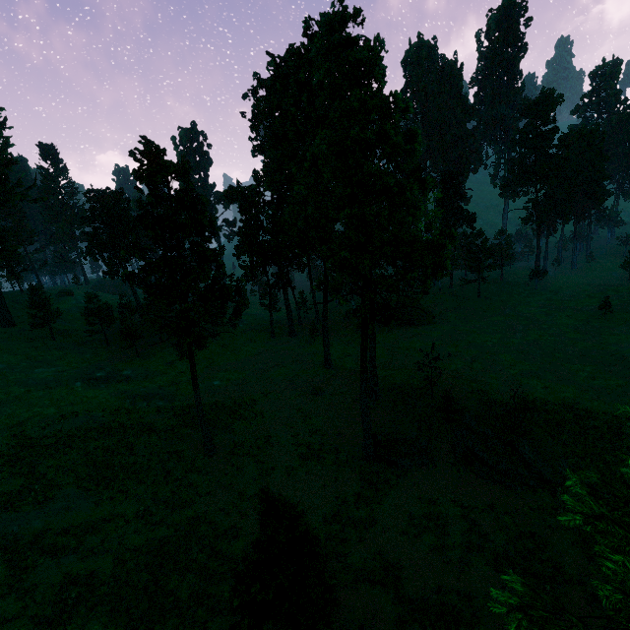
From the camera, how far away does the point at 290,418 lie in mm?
32719

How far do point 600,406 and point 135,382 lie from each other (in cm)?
4990

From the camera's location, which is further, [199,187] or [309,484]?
[199,187]

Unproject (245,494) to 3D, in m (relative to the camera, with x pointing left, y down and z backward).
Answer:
(5.19, 13.43, -23.55)

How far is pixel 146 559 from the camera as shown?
18641 mm

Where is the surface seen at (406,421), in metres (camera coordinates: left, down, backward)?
(-9.00, 10.55, -31.12)

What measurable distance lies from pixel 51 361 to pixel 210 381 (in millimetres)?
21387

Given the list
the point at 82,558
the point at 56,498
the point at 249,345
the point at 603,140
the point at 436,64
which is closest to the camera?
the point at 82,558

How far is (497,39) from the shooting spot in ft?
232

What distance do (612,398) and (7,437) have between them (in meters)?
55.7

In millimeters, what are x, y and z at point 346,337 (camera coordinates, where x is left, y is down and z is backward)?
(-5833, 4039, -57438)

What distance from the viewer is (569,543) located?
1850 centimetres

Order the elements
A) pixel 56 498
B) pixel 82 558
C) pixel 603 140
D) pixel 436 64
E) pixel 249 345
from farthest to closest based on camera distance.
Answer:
pixel 436 64 > pixel 603 140 > pixel 249 345 > pixel 56 498 > pixel 82 558

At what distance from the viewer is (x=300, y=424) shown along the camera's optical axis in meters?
31.4

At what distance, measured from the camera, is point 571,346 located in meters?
42.5

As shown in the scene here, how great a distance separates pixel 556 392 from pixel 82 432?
152 feet

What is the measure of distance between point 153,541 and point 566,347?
5013 cm

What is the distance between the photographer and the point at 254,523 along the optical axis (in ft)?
70.1

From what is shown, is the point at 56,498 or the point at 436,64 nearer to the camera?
the point at 56,498

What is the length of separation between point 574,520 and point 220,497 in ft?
84.7

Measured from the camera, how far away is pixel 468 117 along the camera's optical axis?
76.1 metres

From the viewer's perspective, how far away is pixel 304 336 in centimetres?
5825

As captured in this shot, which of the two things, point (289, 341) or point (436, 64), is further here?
point (436, 64)
